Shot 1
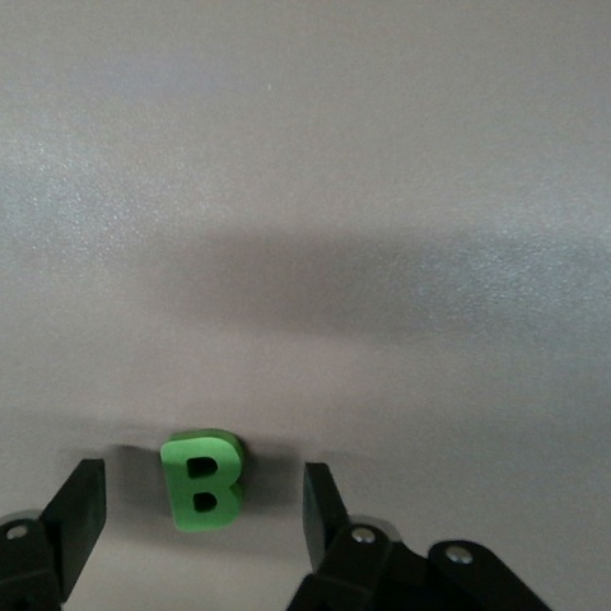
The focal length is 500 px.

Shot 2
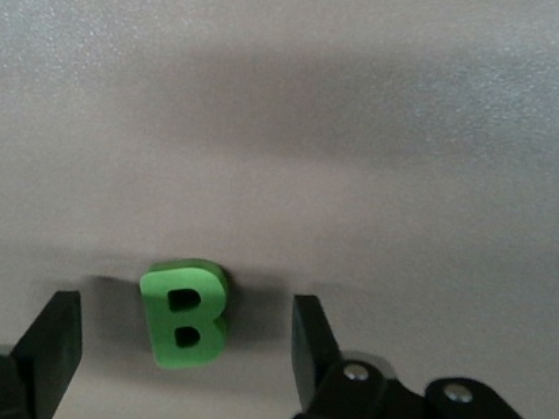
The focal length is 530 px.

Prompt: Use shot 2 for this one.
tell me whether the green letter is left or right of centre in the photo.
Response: left

